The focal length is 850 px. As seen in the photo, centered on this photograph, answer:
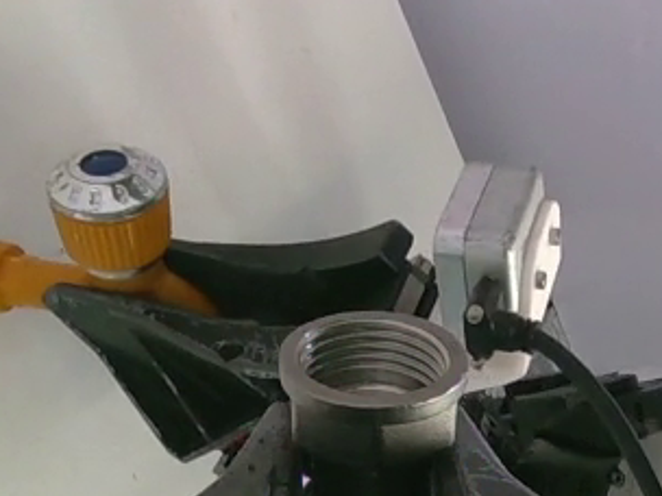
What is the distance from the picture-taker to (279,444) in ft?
0.39

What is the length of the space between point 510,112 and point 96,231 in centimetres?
58.1

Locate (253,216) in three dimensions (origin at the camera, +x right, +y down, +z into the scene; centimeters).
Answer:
(-4.4, -1.8, 50.0)

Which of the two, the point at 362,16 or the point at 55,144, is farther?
the point at 362,16

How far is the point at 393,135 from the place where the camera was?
0.67 m

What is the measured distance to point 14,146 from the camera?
37.7 cm

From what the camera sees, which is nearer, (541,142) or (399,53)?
(399,53)

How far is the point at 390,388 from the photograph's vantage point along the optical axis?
0.12 m

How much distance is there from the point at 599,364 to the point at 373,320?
0.79 metres

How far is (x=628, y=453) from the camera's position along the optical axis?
0.800ft

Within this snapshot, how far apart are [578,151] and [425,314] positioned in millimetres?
548

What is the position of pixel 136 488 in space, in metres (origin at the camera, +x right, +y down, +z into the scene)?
(-0.087, 0.108, 0.378)

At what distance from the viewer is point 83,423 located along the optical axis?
36.6 cm

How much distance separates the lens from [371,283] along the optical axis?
29.4cm

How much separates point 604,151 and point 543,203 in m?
0.56

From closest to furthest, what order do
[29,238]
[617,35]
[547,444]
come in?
[547,444] → [29,238] → [617,35]

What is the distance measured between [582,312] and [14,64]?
617 mm

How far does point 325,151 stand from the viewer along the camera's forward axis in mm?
582

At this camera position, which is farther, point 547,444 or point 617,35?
point 617,35

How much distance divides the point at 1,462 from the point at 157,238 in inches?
4.54

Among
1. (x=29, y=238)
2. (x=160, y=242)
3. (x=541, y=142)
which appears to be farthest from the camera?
(x=541, y=142)

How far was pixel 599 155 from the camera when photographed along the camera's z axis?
0.77 meters

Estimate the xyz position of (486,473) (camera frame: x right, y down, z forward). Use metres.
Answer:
(0.020, 0.029, 0.105)
